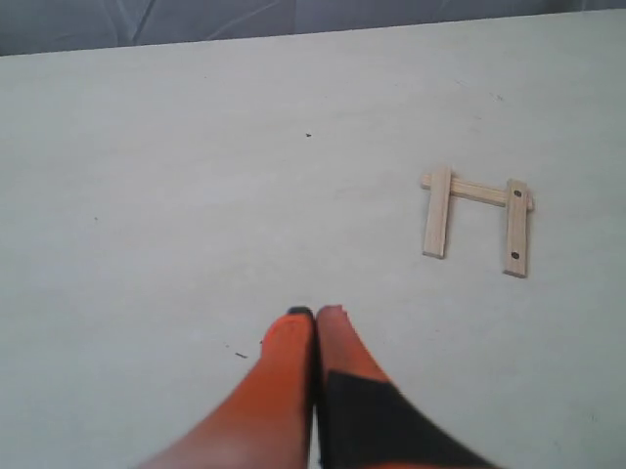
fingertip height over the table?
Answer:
approximately 8.7 inches
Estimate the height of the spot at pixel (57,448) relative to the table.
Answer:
approximately 0.0 inches
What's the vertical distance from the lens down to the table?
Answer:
approximately 13.0 inches
